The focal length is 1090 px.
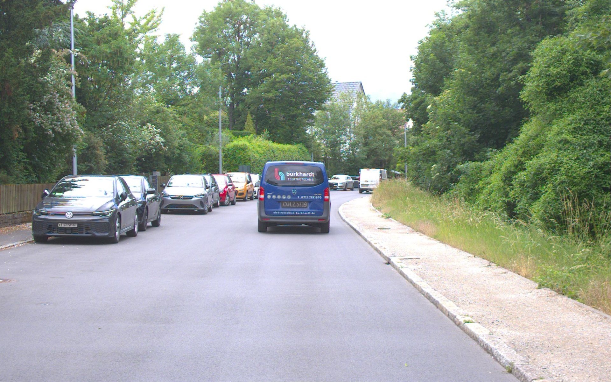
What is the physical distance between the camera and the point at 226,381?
8167 millimetres

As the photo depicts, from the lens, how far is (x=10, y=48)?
26074 mm

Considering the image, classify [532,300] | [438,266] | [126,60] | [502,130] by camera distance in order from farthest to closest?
[126,60]
[502,130]
[438,266]
[532,300]

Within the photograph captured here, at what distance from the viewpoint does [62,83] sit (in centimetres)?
2846

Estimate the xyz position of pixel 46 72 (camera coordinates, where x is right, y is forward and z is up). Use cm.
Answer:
(-631, 2681, 281)

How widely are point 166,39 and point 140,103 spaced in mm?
19434

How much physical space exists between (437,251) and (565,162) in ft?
17.4

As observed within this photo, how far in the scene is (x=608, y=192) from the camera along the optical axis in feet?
80.9

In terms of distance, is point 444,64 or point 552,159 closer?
point 552,159

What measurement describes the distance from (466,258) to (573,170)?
21.9 ft

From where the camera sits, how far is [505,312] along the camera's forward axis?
11909mm

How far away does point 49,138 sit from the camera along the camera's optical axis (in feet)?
98.8

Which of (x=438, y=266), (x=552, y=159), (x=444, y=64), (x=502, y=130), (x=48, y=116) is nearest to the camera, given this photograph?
(x=438, y=266)

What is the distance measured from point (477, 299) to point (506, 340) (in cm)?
327

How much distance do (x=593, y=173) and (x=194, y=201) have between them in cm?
1805

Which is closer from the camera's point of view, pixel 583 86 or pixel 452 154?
pixel 583 86

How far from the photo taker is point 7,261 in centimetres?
1842

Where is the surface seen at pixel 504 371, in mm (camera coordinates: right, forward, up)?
(1600, 8694, -1458)

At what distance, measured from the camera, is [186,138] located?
178ft

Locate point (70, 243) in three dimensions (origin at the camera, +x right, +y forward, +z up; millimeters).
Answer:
(-5050, 23602, -1203)

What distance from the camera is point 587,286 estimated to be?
12638 millimetres

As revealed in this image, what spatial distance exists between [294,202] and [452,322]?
15.5m

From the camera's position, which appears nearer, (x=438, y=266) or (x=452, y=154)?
(x=438, y=266)
